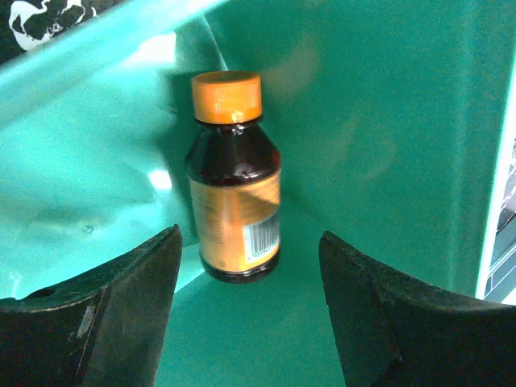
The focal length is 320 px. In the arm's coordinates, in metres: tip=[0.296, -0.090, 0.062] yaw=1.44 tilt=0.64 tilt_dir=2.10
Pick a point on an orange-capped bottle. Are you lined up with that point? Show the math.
Orange-capped bottle: pixel (234, 193)
Going straight down, the gripper lands at: (248, 235)
Error right in the picture: about -0.005 m
Error up in the picture: about 0.022 m
Picture right, in the arm's axes = (cos(yaw), sin(yaw)) = (cos(1.44), sin(1.44)) = (0.130, 0.991)
Picture up, in the arm's axes = (-sin(yaw), cos(yaw)) = (-0.991, 0.130)
Move = error right * picture right + error up * picture up = -0.005 * (0.130, 0.991) + 0.022 * (-0.991, 0.130) = (-0.022, -0.002) m
New position = tip + move = (0.296, -0.090) + (-0.022, -0.002) = (0.274, -0.092) m
Length of the move = sqrt((-0.022)^2 + (-0.002)^2) = 0.022 m
Lined up (within 0.02 m)? 0.022 >= 0.02, so no
